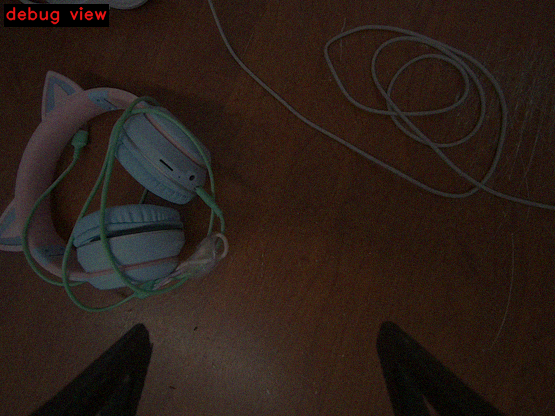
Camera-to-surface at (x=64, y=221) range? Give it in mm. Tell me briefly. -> Around 238 millimeters.
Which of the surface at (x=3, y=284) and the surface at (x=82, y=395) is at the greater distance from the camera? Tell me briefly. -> The surface at (x=3, y=284), it's more distant.
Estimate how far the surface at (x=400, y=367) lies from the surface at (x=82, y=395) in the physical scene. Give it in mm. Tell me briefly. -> The distance is about 98 millimeters.
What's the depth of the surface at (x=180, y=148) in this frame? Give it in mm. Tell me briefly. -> The surface at (x=180, y=148) sits about 181 millimeters away.
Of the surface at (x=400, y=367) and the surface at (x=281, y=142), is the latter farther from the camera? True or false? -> True
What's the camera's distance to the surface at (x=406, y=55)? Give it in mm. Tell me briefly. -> Approximately 276 millimeters.
